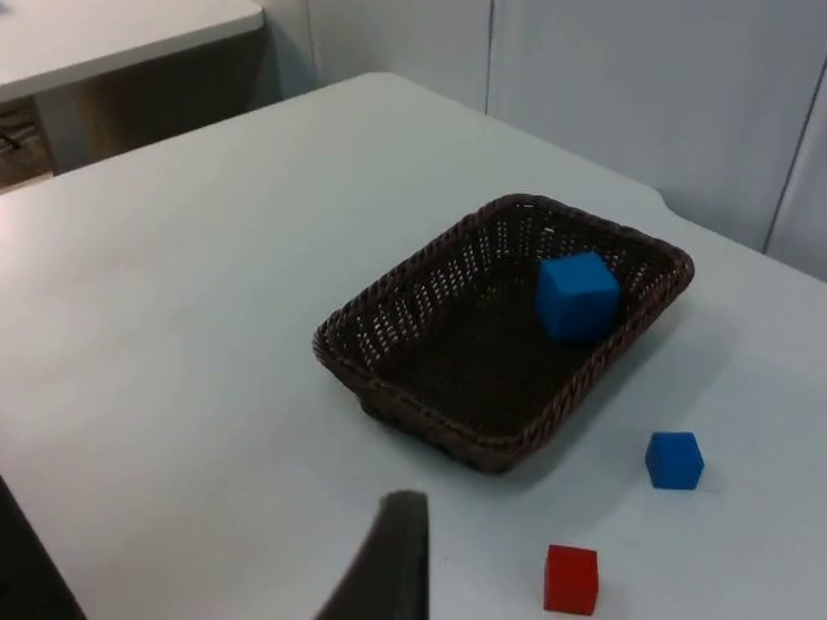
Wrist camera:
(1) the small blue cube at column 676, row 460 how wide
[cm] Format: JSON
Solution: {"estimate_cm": 4.0}
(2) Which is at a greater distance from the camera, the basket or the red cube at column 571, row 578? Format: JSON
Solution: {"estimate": "basket"}
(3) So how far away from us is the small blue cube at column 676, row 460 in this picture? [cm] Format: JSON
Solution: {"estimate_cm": 54.2}
